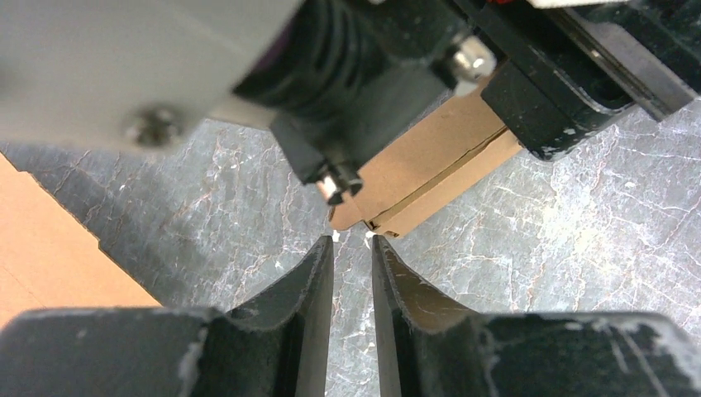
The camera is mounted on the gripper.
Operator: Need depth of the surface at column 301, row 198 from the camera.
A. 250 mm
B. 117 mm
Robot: A. 250 mm
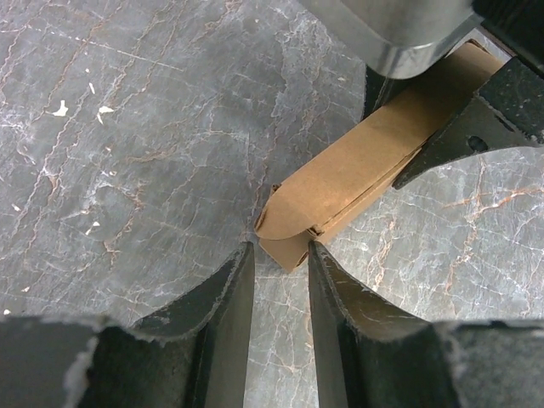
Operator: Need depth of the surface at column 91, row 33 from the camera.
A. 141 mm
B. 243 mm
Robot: B. 243 mm
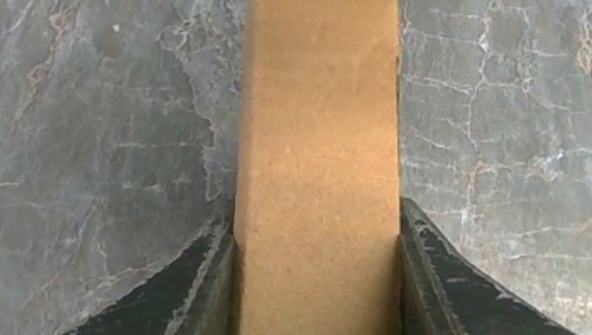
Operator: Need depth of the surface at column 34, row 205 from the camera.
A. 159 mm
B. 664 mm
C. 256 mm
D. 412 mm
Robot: C. 256 mm
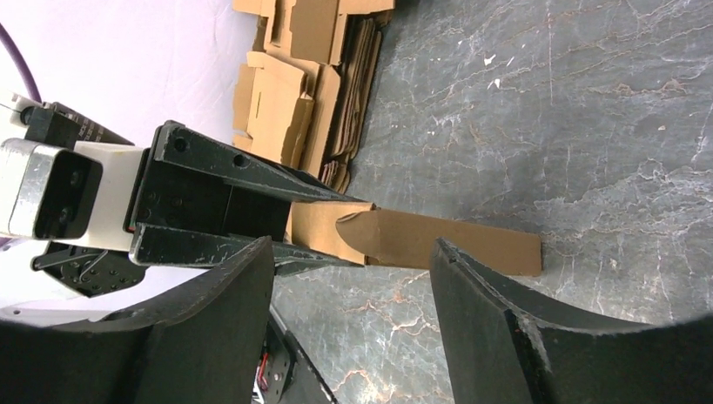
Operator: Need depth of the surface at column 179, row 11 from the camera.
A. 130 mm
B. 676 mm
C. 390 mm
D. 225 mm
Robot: B. 676 mm
